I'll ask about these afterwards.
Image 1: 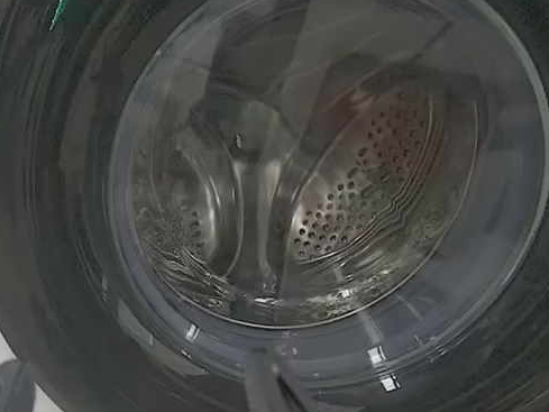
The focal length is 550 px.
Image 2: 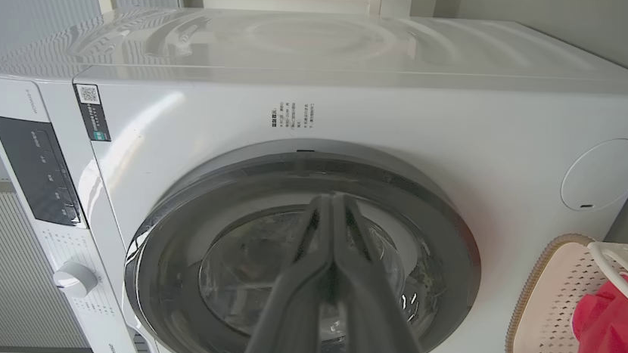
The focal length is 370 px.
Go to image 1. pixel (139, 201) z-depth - 37.7 centimetres
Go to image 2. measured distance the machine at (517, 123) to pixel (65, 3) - 116.0 centimetres
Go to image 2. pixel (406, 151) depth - 39.8 centimetres
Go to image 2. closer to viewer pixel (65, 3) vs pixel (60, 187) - pixel (60, 187)
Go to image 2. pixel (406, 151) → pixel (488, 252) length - 20.1 centimetres
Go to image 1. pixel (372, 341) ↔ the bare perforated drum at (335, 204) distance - 11.6 centimetres
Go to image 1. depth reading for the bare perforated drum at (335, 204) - 41.4 centimetres
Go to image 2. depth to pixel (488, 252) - 48.8 centimetres
